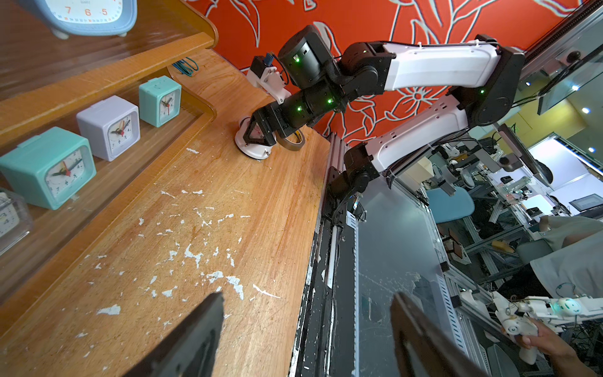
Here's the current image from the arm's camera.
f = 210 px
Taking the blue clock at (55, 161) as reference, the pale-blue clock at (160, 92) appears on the right side in the photo.
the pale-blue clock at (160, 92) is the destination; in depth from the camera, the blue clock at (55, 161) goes farther
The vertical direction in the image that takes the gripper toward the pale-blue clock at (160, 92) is up.
